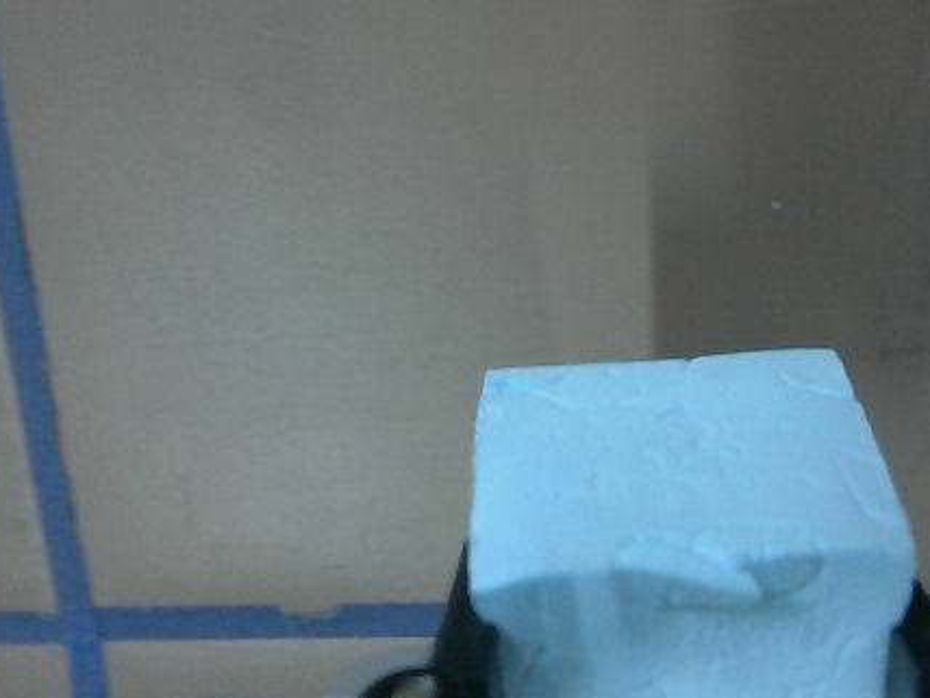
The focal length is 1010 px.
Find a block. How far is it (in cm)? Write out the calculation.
Location: (692, 562)
Edges: (470, 549), (913, 549)
Span in pixels = 913 - 470 = 443 px
Actual span ≈ 5.7 cm
Distance = focal length · actual span / span in pixels = 1010 · 5.7 / 443 = 13.0 cm
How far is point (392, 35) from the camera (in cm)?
22.6
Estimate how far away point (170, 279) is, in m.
0.24
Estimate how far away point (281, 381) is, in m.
0.24
